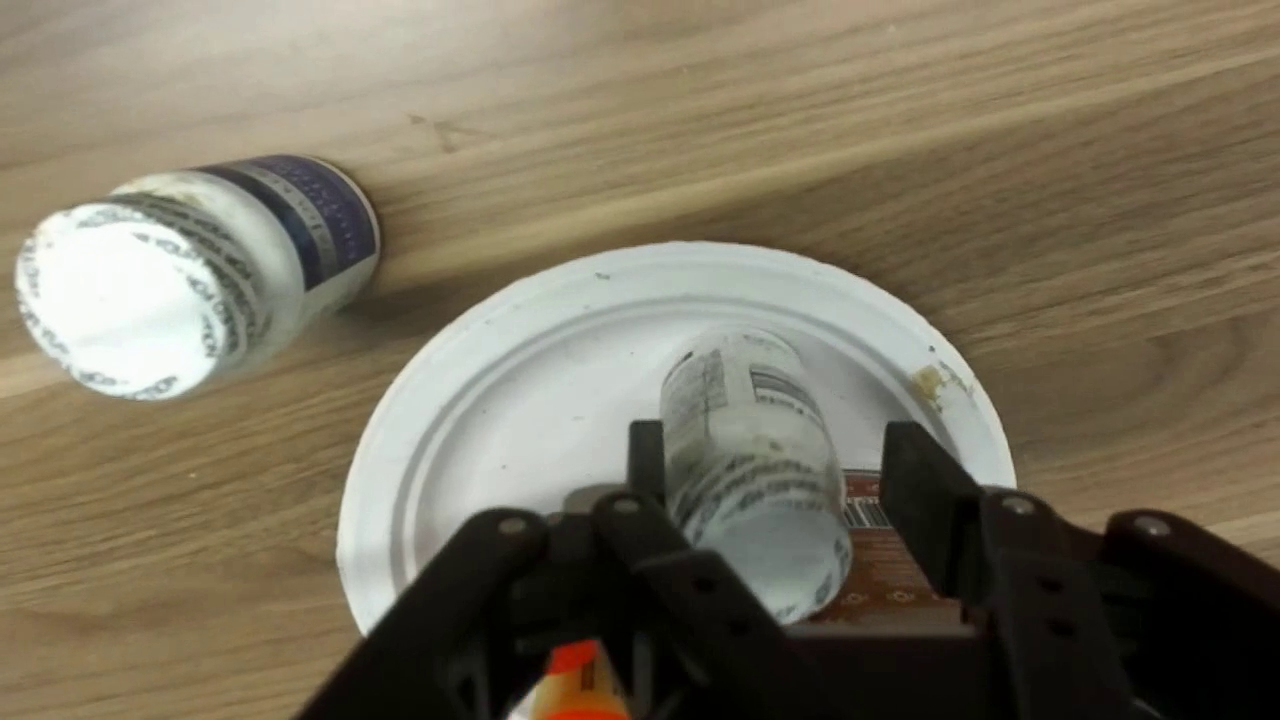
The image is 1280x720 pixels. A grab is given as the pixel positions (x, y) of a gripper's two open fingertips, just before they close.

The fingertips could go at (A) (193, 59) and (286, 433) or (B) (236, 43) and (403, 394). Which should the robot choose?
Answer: A

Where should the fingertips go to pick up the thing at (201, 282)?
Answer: [[131, 124], [293, 394]]

